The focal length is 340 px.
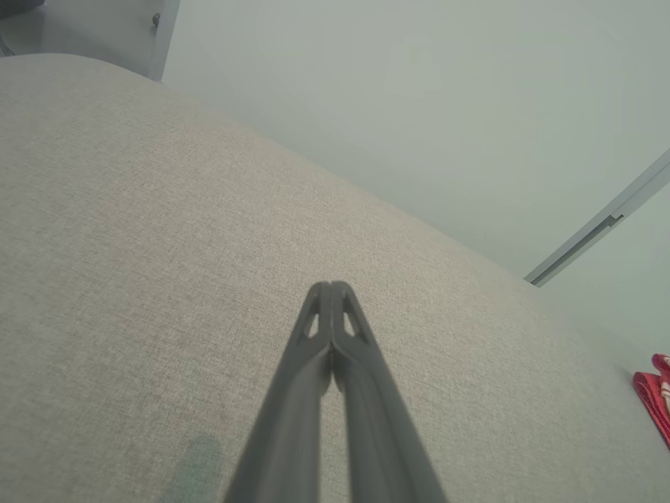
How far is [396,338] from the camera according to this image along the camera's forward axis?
250 millimetres

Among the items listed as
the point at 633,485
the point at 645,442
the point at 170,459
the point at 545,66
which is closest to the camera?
the point at 170,459

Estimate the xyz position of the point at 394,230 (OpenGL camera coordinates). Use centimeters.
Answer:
(6.7, 2.3, -38.8)

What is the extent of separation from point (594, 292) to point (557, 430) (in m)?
0.77

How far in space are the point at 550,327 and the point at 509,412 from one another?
0.654 feet

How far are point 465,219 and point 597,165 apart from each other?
0.915 feet

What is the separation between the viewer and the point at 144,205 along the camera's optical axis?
0.746 feet

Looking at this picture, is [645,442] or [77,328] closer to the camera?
[77,328]

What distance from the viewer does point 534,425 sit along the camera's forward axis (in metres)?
0.26

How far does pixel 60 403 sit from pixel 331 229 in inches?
8.97

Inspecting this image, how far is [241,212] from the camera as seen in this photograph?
0.27m

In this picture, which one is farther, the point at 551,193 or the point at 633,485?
the point at 551,193

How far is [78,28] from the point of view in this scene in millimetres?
1433

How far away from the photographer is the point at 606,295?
869 millimetres

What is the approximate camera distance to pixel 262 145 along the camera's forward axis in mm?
398

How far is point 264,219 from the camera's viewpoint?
0.28 meters

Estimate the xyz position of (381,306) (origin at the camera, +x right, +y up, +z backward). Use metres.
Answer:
(0.036, -0.043, -0.268)

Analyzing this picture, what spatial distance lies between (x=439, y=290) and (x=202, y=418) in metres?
0.24

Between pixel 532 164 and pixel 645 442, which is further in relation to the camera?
pixel 532 164

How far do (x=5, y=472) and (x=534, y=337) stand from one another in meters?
0.41

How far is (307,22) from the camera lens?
598 mm

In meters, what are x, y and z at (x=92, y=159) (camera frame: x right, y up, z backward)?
(-0.170, 0.064, -0.236)

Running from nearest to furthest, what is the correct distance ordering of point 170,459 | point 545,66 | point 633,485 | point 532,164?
point 170,459
point 633,485
point 545,66
point 532,164
